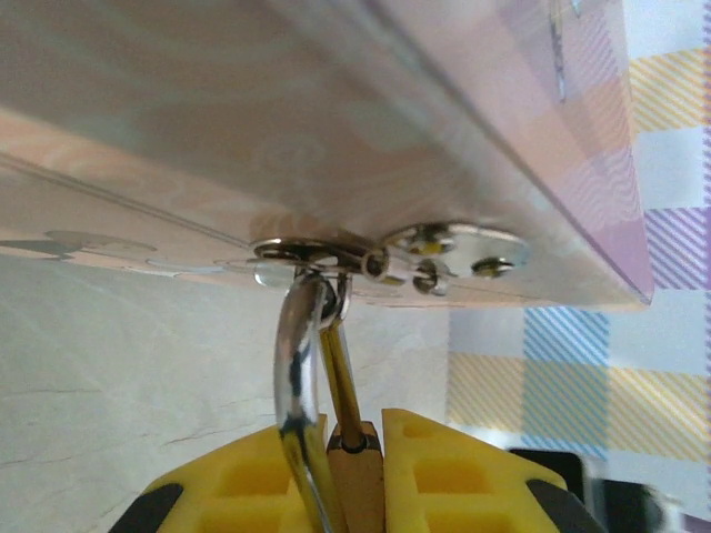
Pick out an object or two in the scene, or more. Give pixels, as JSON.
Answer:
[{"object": "small metal clasp", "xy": [334, 253]}]

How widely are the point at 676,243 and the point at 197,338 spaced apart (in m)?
0.51

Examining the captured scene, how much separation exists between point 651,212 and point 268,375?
476 mm

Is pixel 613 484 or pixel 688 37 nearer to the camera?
pixel 613 484

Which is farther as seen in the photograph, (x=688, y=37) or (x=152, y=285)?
(x=688, y=37)

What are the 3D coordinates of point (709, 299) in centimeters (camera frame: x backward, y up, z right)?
(-44.5, -3.2, 37.2)

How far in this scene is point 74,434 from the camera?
119mm

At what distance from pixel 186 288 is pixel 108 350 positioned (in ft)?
0.11

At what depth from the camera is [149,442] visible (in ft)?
0.46

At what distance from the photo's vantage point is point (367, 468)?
0.252ft

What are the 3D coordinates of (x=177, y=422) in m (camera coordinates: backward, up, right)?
(-0.150, -0.054, -0.060)

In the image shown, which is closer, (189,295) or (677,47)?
(189,295)

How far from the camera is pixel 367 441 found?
0.265 feet

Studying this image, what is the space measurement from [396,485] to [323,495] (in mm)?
11

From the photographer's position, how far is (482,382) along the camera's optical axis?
535mm

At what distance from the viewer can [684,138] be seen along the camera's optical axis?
0.47 meters

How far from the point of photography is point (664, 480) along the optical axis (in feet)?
1.47

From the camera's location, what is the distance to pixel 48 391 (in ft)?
0.37
